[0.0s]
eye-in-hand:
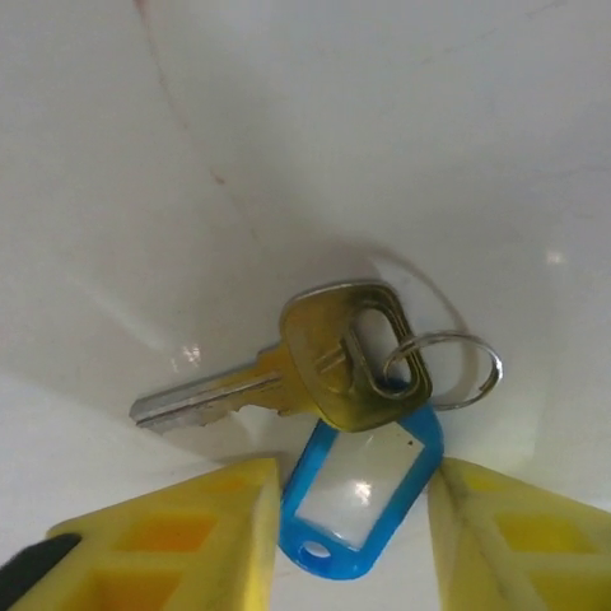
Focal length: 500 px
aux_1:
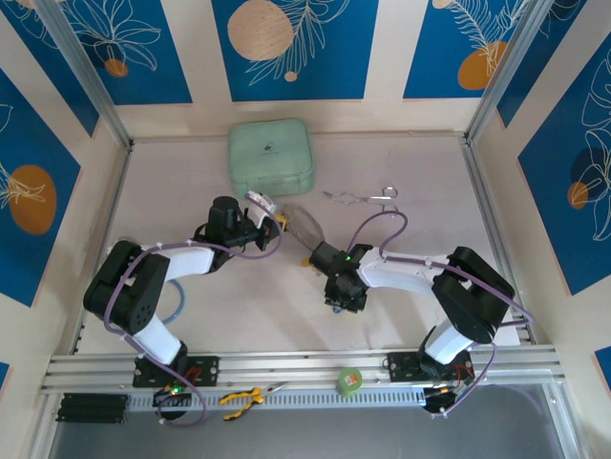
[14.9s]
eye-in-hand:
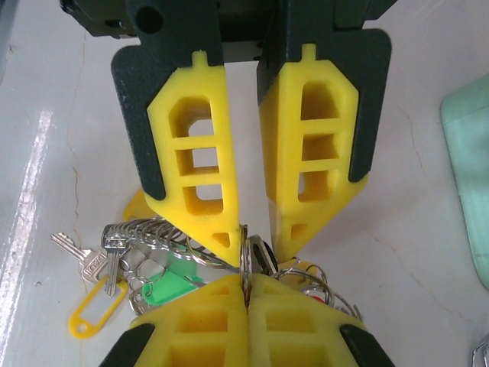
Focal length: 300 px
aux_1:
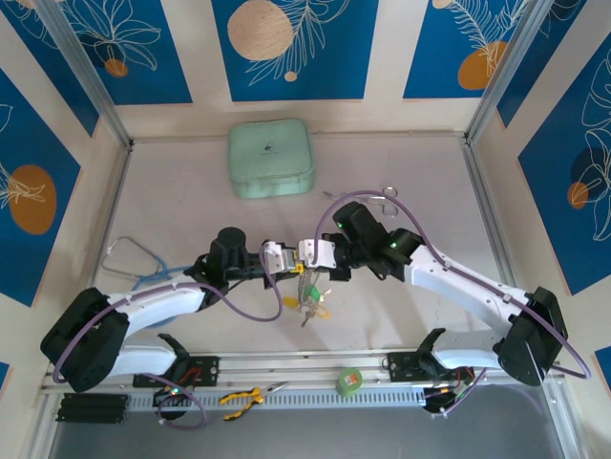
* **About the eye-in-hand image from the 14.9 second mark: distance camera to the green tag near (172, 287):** 0.232 metres
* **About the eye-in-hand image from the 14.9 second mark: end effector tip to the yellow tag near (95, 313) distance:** 0.176 metres
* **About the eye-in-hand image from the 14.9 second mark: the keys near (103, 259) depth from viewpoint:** 0.227 metres
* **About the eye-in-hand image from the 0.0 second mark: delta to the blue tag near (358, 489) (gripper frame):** 0.000 metres right, 0.000 metres down, 0.001 metres back
